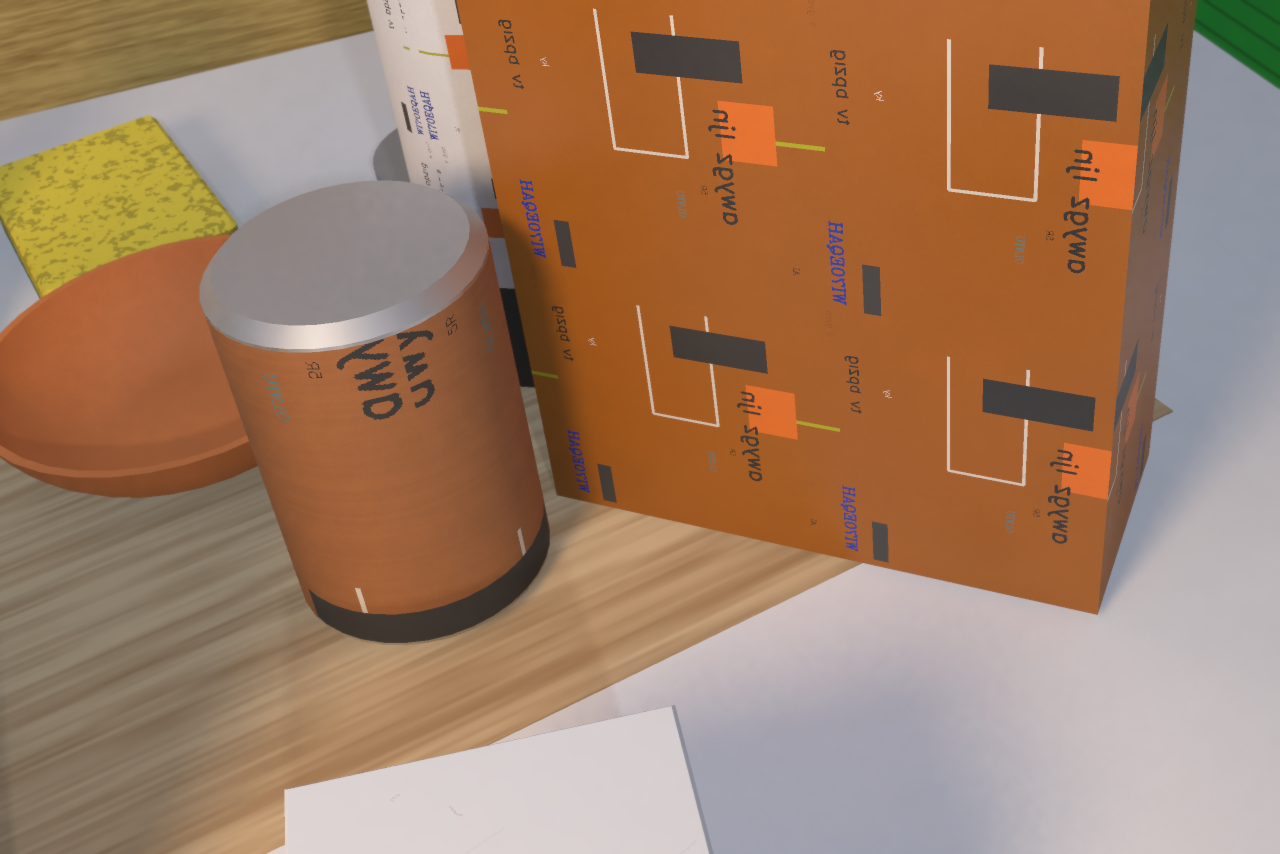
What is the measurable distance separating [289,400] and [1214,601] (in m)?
0.246

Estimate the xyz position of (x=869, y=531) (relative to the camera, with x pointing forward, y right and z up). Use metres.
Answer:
(0.442, 0.063, -0.029)

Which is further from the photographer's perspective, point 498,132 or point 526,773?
point 498,132

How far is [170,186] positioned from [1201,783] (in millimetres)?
429

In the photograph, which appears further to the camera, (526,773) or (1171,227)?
(1171,227)

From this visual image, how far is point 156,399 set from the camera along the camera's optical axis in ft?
1.795

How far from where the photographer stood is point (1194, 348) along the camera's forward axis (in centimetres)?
50.9

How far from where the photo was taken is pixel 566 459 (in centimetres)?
47.6

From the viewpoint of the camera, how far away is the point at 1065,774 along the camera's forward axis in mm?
389

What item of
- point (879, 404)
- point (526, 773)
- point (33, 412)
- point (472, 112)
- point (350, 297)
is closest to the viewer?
point (526, 773)

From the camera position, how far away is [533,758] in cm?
29.7

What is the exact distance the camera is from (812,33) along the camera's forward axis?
1.157 ft

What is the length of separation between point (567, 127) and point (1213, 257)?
26.0cm

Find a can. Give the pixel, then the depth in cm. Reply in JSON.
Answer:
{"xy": [382, 407], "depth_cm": 39.2}

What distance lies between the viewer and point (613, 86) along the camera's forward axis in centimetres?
38.4

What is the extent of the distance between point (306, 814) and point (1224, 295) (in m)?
0.364

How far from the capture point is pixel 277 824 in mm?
405

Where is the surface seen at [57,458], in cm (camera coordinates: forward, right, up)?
(51.7, -18.7, -1.0)
